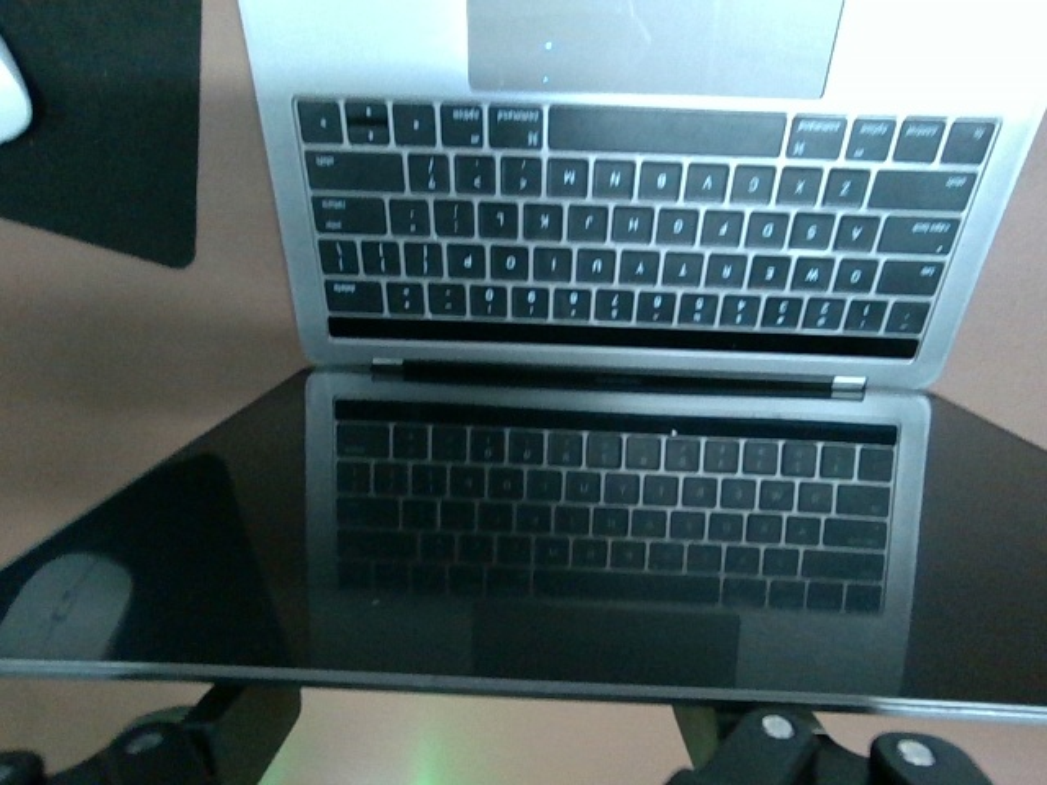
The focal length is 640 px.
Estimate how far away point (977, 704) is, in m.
0.118
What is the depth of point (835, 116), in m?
0.241
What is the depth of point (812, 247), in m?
0.266
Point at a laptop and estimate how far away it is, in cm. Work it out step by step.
Position in the image: (633, 260)
Opposite edges: (305, 347), (948, 347)
Span in pixels = 948 − 305 = 643 px
Actual span ≈ 29.9 cm
Depth = focal length × actual span ÷ span in pixels = 640 × 29.9 ÷ 643 = 29.8 cm
